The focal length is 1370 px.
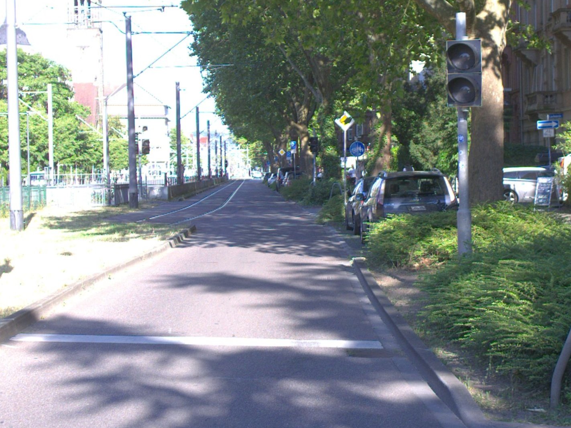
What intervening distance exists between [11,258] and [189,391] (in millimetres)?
12483

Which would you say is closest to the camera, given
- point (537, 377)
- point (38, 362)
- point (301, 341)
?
point (537, 377)

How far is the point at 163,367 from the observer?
10.6 metres

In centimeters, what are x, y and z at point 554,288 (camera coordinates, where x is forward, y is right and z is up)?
(1036, 202, -56)

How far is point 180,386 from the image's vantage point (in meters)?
9.64

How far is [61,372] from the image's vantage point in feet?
33.4

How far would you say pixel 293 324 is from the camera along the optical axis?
1357 centimetres

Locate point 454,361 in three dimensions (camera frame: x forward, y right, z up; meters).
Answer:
(10.51, 1.29, -1.11)

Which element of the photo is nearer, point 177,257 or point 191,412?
point 191,412

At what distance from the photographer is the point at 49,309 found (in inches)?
546

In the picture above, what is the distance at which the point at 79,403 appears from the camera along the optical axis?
9.06 metres

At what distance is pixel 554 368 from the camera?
916 cm

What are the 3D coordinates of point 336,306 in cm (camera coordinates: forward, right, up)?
(1530, 56, -102)

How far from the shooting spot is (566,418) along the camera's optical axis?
8.66 m

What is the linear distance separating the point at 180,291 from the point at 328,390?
699 centimetres

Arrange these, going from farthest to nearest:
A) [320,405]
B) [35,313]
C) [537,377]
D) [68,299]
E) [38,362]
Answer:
1. [68,299]
2. [35,313]
3. [38,362]
4. [537,377]
5. [320,405]

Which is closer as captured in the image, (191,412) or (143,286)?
(191,412)

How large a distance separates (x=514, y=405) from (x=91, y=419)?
2.75m

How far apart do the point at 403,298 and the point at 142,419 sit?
720 cm

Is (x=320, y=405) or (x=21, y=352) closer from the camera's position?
(x=320, y=405)

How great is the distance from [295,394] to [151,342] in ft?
9.08

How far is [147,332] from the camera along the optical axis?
41.3 feet

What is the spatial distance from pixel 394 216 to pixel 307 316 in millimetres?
8414
